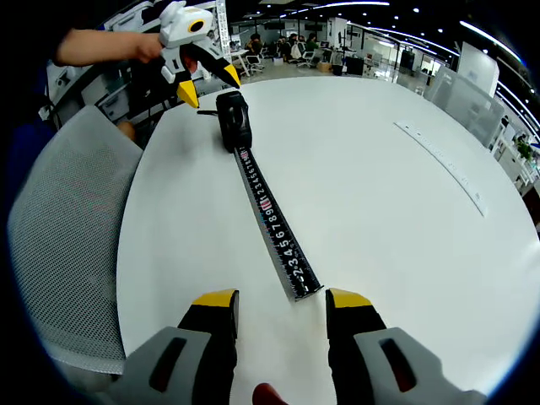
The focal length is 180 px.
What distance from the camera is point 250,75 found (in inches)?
140.87

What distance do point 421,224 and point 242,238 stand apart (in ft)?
0.728

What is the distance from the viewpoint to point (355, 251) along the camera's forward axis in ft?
0.543

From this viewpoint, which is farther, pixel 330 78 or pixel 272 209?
pixel 330 78

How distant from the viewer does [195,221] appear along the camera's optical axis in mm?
198

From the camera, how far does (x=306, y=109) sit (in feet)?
1.172

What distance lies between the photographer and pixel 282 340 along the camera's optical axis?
12.2 cm

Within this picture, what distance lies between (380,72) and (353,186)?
5868mm

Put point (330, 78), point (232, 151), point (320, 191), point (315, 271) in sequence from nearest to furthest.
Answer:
point (315, 271) → point (320, 191) → point (232, 151) → point (330, 78)

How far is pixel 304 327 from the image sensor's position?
0.420ft

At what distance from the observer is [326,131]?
29.7 centimetres

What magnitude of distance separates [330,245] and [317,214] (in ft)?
0.125

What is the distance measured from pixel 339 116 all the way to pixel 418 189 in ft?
0.736

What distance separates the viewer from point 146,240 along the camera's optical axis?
0.608 ft

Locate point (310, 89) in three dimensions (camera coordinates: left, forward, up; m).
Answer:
(-0.104, 0.459, 0.365)

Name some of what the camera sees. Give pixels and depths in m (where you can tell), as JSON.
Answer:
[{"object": "grey mesh chair", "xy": [67, 228]}, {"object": "case", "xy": [234, 114], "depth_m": 0.231}, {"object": "blade", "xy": [270, 219], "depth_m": 0.178}]

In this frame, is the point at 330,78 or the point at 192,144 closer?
the point at 192,144

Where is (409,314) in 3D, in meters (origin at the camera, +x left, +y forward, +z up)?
(-0.133, 0.117, -0.107)
